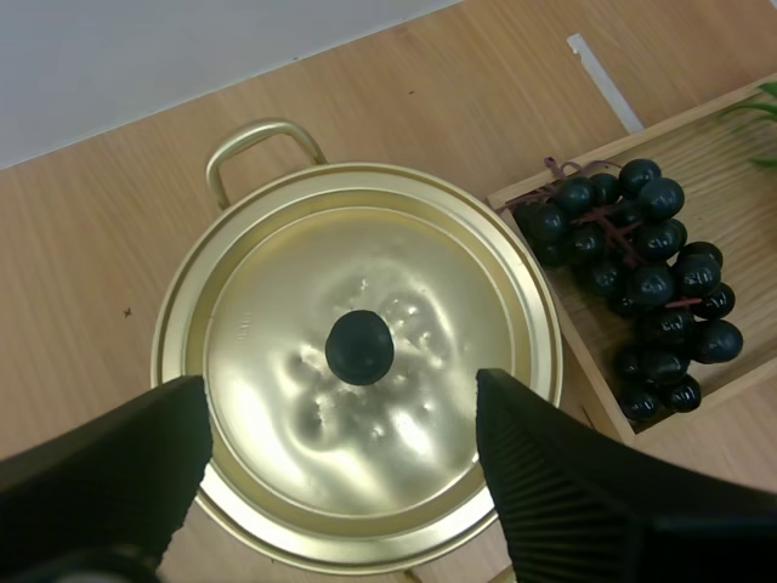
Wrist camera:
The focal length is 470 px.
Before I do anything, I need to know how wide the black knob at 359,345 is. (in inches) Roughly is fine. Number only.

1

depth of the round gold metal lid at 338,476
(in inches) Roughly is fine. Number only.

7

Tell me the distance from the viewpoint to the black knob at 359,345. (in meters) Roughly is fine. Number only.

0.17

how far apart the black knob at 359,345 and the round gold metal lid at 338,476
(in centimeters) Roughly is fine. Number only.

6

